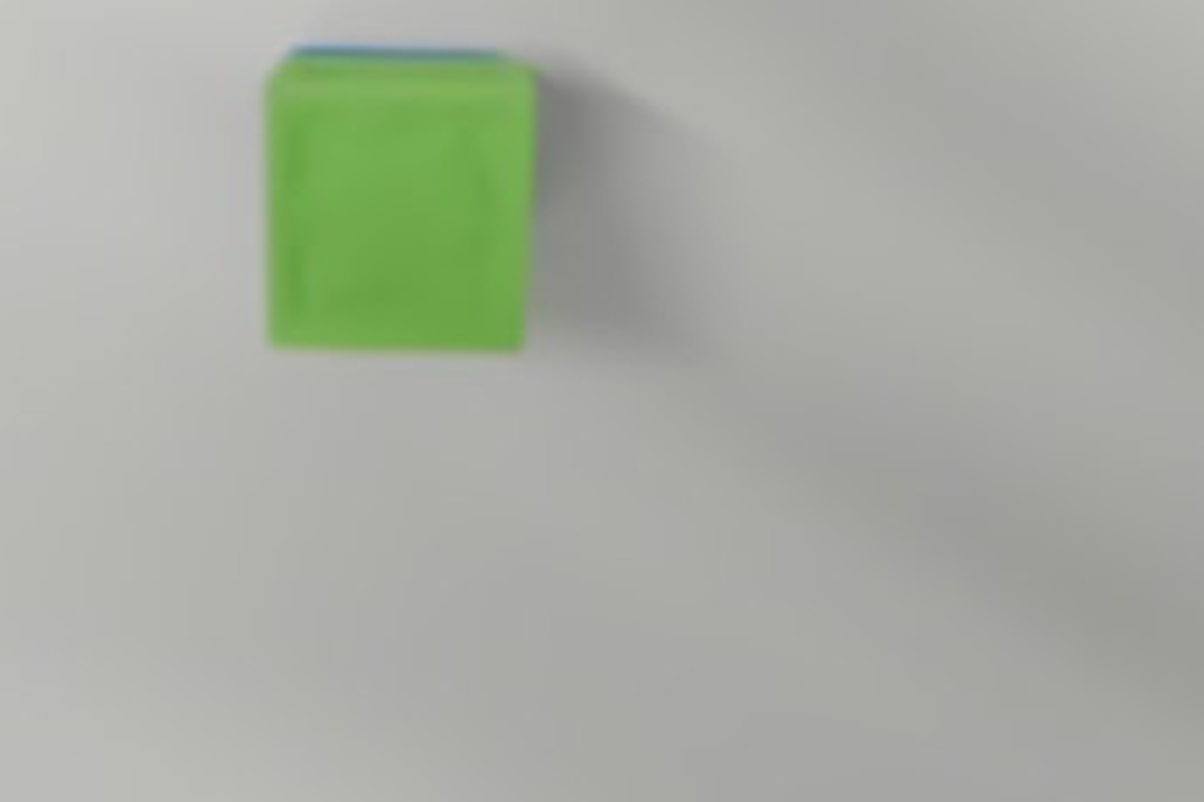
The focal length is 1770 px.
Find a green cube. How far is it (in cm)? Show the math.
Pixel: (397, 148)
Edge pixels: (271, 199), (530, 199)
Apparent size = 530 - 271 = 259 px
Real size ≈ 5.3 cm
Distance = focal length × real size / apparent size = 1770 × 5.3 / 259 = 36.2 cm
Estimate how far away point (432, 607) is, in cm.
49.6
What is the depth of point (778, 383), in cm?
47.8
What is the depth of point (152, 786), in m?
0.511
